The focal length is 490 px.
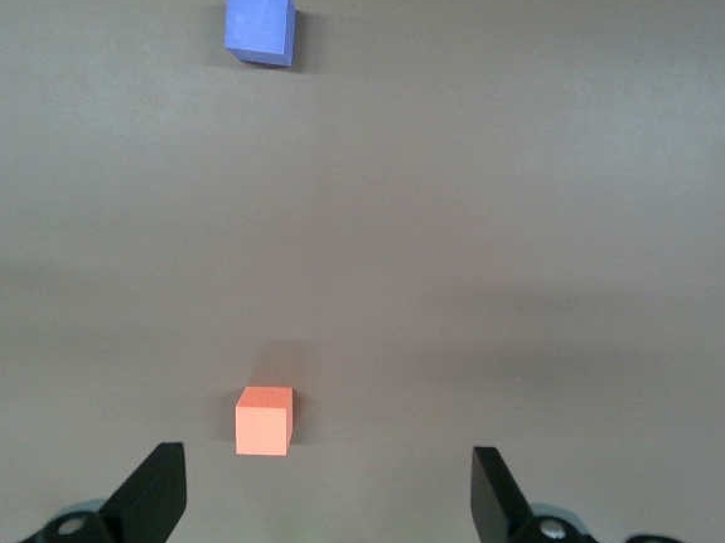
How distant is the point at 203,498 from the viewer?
0.664 meters

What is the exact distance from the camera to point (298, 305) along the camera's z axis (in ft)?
1.994

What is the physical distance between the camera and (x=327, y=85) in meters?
0.555

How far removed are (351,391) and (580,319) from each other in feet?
1.011

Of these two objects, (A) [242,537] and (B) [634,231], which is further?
(A) [242,537]

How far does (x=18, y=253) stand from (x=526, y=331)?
63.5cm

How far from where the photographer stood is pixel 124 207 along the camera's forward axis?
57.9cm

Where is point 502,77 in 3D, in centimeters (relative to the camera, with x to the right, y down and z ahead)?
(16.0, -22.1, 55.6)

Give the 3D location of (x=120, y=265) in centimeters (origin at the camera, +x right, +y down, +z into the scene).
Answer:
(-29.5, -0.8, 59.3)

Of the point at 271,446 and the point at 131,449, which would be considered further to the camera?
the point at 131,449

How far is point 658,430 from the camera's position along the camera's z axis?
65.2cm

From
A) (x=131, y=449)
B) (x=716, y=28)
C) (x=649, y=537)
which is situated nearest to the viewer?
(x=649, y=537)

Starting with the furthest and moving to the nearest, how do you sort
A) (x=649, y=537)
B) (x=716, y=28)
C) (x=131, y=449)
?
1. (x=131, y=449)
2. (x=716, y=28)
3. (x=649, y=537)

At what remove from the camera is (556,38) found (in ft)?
1.797

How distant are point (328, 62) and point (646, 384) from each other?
1.880 ft

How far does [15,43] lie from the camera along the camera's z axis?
540mm

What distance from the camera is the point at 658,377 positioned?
2.087 feet

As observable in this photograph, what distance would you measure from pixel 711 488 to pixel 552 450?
9.45 inches

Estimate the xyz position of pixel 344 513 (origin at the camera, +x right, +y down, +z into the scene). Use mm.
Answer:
(-24, 337, 672)

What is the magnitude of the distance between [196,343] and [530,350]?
427 mm

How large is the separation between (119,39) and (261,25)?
0.178 m

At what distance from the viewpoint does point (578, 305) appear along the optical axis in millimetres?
614

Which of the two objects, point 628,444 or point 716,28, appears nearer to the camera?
point 716,28
